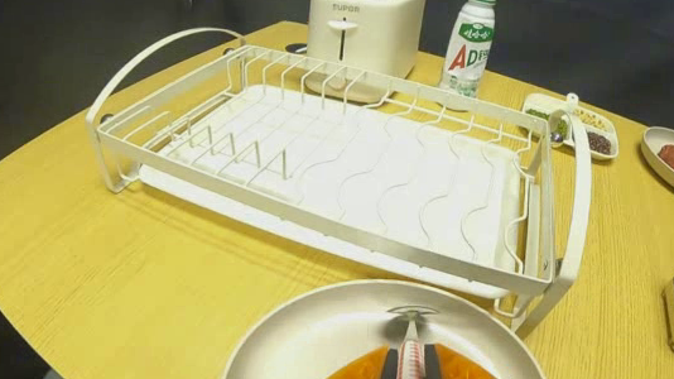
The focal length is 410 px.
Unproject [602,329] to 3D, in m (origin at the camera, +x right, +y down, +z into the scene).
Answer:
(0.209, 0.133, 0.267)

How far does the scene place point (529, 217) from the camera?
1.142 ft

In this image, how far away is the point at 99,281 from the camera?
0.958 ft

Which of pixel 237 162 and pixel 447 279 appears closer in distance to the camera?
pixel 447 279

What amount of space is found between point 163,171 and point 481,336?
27.3 cm

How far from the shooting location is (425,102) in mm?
547

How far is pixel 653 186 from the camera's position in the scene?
1.460ft

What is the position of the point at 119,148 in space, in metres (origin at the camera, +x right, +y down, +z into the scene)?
(-0.192, -0.040, 0.325)

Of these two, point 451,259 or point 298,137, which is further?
point 298,137

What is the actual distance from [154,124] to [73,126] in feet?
0.487

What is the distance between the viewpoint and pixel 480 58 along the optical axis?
19.65 inches

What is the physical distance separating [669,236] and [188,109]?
61.6 centimetres

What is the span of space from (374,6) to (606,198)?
385mm

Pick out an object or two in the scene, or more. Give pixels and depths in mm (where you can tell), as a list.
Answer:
- bottle [470,42]: 485 mm
- white plate [308,339]: 249 mm
- spoon [410,375]
- white wire dish rack [345,154]
- white toaster [367,28]: 464 mm
- wooden bench [130,289]: 288 mm

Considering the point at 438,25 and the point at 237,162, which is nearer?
the point at 237,162

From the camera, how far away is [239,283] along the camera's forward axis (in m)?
0.300

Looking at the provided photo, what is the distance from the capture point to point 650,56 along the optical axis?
2.153 feet

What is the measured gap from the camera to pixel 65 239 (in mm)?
325
